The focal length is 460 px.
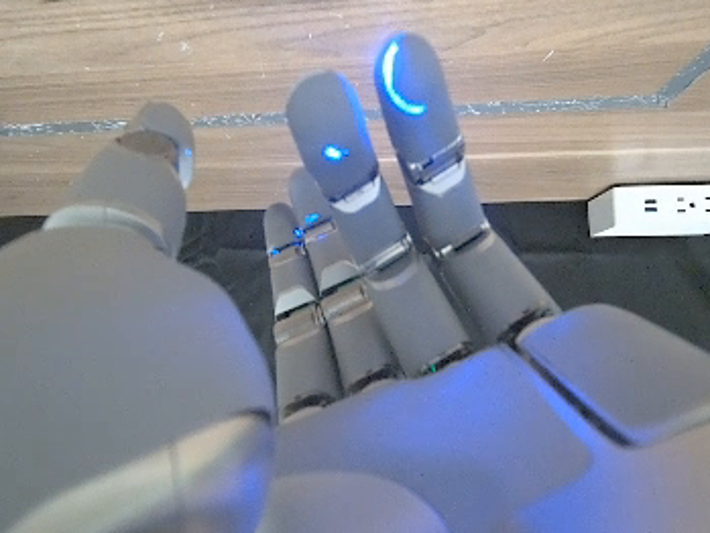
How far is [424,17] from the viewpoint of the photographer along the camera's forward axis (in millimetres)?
235

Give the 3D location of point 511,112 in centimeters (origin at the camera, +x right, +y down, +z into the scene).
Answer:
(11.7, -10.5, 34.1)

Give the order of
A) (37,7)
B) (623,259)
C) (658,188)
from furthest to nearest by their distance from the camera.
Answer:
(623,259) → (658,188) → (37,7)

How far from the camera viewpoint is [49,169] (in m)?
0.46

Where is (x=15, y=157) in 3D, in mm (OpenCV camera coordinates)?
(-309, -91, 424)

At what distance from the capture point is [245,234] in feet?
1.98

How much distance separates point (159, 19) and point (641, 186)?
1.633 ft

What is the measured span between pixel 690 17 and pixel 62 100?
38.6cm

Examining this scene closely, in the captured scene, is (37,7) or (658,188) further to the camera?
(658,188)

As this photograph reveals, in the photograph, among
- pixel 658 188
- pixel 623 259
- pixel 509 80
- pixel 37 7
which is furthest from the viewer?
pixel 623 259

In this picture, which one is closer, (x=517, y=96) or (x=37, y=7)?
(x=37, y=7)

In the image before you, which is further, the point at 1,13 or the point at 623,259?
the point at 623,259

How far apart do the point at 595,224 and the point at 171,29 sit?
505mm

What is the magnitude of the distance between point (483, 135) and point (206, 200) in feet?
1.11

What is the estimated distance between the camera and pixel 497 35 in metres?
0.25

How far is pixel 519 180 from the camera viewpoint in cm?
49.6

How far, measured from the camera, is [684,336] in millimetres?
539

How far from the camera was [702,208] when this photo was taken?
0.50 m

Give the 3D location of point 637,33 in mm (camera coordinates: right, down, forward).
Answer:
(155, -117, 248)

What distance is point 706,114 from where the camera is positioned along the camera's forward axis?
0.34m

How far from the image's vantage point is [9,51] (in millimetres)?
266

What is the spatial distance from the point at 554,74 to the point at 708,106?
0.460 feet

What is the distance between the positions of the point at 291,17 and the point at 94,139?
0.773 ft
